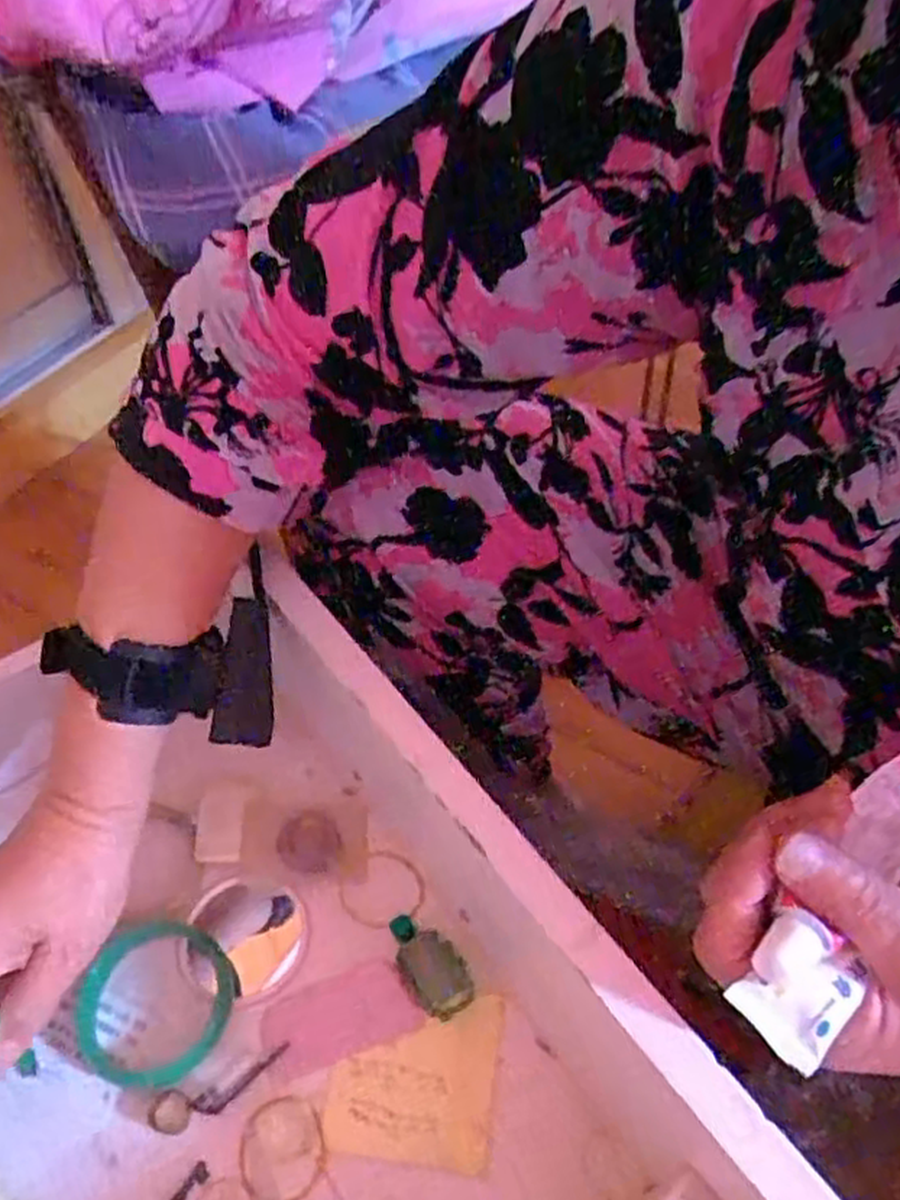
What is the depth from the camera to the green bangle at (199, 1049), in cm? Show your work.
Edges: (155, 919), (155, 1091)
Real span across the line of sight ≈ 8.5 cm
Span in the image = 1091 - 919 = 172 px
Focal length ≈ 830 px
Distance from the camera = focal length * real span / span in the image = 830 * 8.5 / 172 = 41.0 cm
